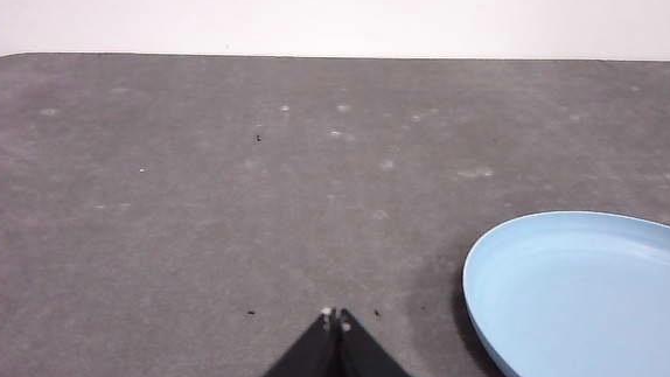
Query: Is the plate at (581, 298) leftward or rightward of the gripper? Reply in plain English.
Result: The plate? right.
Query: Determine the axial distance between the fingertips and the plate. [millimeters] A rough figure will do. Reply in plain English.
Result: Something like 172mm.
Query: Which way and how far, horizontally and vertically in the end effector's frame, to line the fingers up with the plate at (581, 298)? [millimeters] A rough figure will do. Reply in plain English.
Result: Move 149mm to the right and 86mm down.
